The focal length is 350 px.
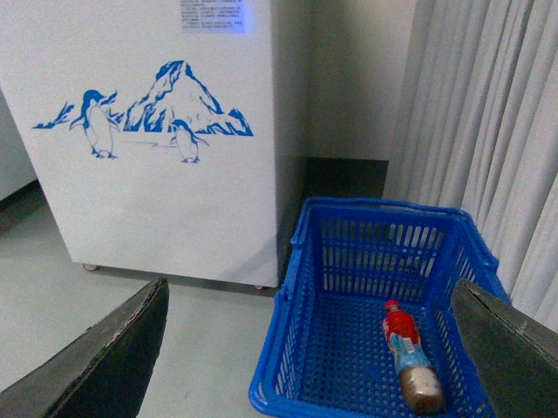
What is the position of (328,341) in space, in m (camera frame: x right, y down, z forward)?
(0.100, 0.264, 0.709)

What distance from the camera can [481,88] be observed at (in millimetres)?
563

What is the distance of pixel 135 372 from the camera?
0.082m

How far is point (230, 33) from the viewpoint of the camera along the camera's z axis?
0.520m

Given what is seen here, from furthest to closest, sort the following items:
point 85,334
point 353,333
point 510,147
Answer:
point 353,333 > point 510,147 > point 85,334

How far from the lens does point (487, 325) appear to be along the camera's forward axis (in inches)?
3.35

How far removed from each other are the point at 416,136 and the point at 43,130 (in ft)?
2.806

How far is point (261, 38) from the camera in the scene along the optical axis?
1.710 ft

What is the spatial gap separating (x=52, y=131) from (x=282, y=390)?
2.002ft

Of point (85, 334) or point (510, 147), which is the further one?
point (510, 147)

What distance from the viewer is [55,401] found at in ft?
0.195

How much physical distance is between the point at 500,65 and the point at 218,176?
1.601ft

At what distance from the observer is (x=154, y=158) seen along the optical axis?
0.646m

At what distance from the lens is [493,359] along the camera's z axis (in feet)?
0.275

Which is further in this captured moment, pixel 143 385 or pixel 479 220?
pixel 479 220

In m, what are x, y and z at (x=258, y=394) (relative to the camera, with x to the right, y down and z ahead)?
(-0.023, 0.199, 0.380)

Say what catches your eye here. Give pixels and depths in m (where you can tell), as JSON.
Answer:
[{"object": "blue basket", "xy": [288, 340]}, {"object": "drink", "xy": [408, 357], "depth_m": 0.605}]

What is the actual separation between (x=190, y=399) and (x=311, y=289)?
1.037 feet
